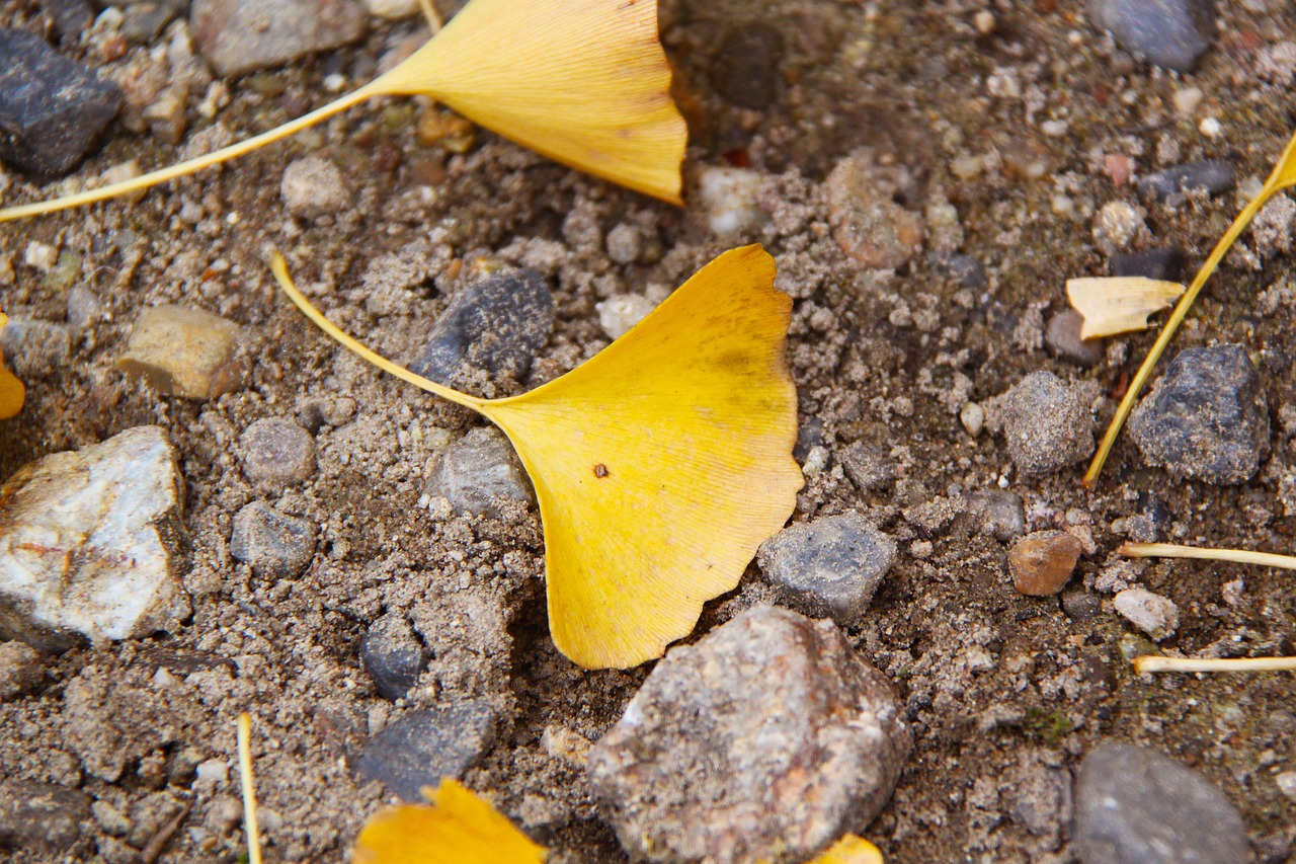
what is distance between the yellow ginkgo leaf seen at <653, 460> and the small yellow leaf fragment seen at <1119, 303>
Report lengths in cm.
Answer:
7.5 centimetres
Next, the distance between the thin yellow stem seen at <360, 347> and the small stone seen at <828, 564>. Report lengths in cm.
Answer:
7.5 centimetres
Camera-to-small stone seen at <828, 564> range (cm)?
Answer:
18.1 centimetres
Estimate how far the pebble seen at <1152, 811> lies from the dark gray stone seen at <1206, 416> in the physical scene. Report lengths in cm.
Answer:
5.9 centimetres
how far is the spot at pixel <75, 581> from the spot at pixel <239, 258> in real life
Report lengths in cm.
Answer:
5.6 centimetres
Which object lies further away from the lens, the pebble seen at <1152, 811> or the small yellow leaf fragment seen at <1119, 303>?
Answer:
the small yellow leaf fragment
